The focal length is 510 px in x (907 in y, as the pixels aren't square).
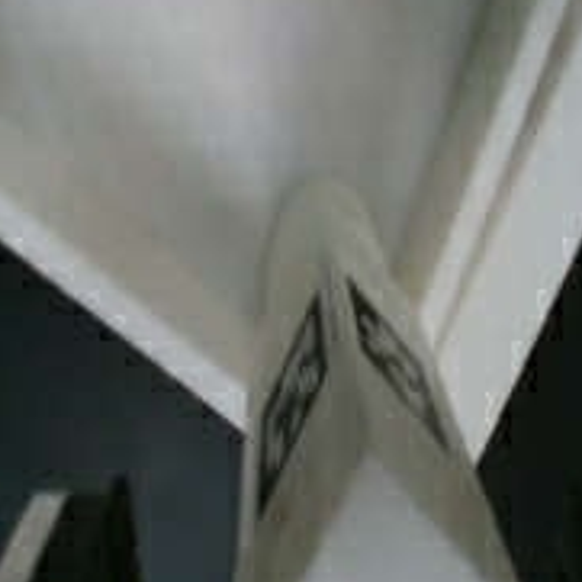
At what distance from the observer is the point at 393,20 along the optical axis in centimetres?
13.6

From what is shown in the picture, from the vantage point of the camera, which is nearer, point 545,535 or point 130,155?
point 130,155

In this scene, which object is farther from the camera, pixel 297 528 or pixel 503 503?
pixel 503 503

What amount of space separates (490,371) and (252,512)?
74 mm

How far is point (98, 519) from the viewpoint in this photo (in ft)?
0.252

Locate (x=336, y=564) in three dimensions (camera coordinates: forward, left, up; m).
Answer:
(0.064, -0.006, -0.019)

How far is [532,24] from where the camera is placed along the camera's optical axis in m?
0.113

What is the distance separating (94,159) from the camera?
0.141 meters

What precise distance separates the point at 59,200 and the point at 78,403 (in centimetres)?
4.8

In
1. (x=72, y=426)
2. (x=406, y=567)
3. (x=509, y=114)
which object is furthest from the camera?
(x=72, y=426)

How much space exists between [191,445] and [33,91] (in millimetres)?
74

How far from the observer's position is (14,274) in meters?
0.152

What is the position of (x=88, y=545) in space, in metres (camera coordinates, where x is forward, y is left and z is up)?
(0.073, 0.028, -0.020)

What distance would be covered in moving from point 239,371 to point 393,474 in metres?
0.075

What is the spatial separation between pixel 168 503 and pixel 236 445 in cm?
2.5

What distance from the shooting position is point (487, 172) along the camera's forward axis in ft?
0.393

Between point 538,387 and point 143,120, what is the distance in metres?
0.132

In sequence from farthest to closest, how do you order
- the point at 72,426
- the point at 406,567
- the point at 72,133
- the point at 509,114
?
1. the point at 72,426
2. the point at 72,133
3. the point at 509,114
4. the point at 406,567

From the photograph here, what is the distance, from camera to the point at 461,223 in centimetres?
12.3

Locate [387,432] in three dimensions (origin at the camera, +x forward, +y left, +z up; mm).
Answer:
(67, -13, -11)

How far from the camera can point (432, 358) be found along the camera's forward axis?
4.43 inches

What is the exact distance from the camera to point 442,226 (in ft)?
0.420

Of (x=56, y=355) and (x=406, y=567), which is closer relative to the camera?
(x=406, y=567)
